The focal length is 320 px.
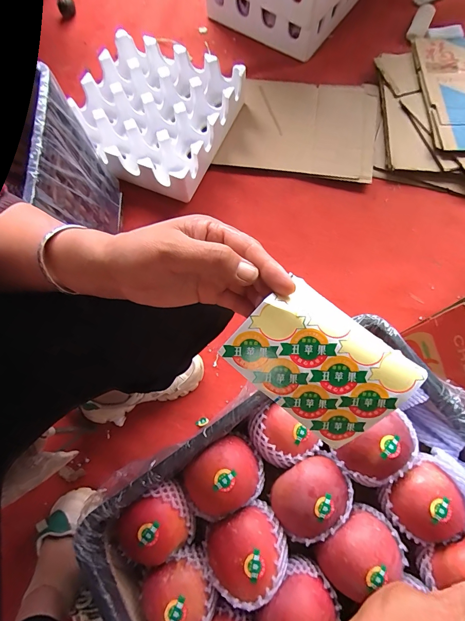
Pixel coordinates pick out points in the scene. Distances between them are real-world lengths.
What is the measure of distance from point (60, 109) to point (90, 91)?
46.7cm

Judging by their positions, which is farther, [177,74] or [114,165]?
[177,74]

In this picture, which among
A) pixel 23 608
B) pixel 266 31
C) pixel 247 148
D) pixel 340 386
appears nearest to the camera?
pixel 340 386

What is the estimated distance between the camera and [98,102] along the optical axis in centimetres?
99.0

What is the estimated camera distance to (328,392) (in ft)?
0.70

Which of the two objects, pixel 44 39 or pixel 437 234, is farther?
pixel 44 39

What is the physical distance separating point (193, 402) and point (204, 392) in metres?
0.03

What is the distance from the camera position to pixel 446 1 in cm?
119.4

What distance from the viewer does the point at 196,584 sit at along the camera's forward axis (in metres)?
0.38

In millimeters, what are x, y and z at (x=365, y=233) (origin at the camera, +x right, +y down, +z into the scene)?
(359, -209, 862)

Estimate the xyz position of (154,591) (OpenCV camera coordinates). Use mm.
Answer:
(-91, 327, 372)

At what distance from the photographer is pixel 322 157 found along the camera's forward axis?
0.94 meters

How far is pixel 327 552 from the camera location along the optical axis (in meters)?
0.39

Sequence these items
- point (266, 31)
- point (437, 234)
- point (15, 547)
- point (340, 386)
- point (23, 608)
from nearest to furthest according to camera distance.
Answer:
1. point (340, 386)
2. point (23, 608)
3. point (15, 547)
4. point (437, 234)
5. point (266, 31)

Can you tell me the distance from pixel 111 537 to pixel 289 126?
111.9cm

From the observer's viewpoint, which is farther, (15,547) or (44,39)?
(44,39)

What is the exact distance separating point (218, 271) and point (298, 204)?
2.567 ft

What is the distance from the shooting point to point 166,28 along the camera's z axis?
126.3cm

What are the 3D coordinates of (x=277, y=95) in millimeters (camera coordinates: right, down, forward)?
(152, -725, 1078)

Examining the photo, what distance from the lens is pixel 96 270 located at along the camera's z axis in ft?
0.84

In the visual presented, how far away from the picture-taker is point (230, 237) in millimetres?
231

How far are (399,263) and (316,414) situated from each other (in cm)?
75.6

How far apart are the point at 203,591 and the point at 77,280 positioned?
0.39 metres
